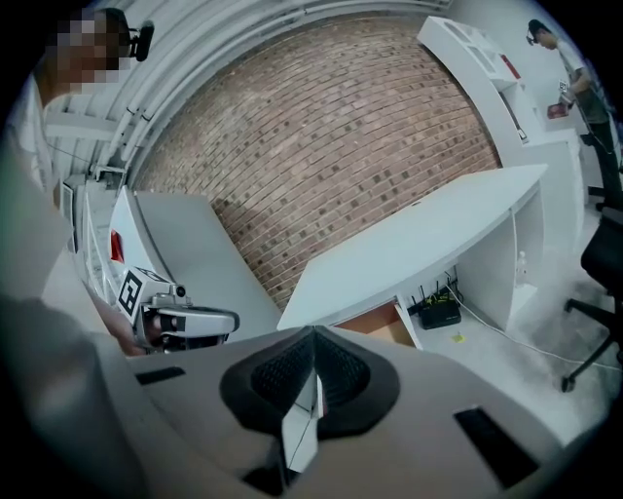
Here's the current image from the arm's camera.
### Please determine whether the point at [214, 194] is closer to the camera than the brick wall at [331, 136].
No

### Please determine whether the point at [422, 177] is closer to the camera than the point at [389, 353].
No

### Please determine whether the point at [376, 254] is closer to the camera than the point at [250, 302].
Yes

### Let me know whether the point at [421, 177] is farther from the camera than 1800 millimeters.
No

### Please tell me the depth of the point at [268, 193] as seen from the camera. I need it in millimeters. A rough figure will do.
867 millimeters

